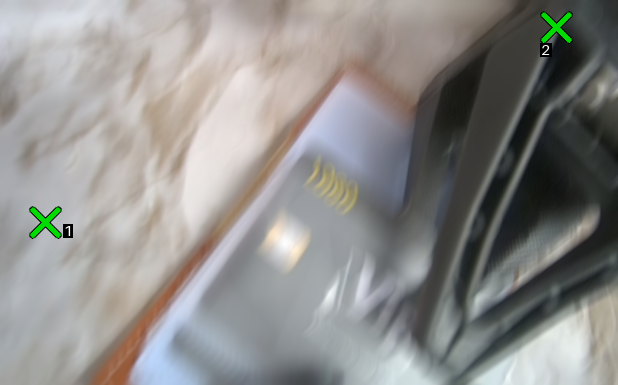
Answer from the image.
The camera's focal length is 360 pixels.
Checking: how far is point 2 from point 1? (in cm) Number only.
13.5

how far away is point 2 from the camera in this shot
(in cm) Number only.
7.7

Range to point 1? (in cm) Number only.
10.3

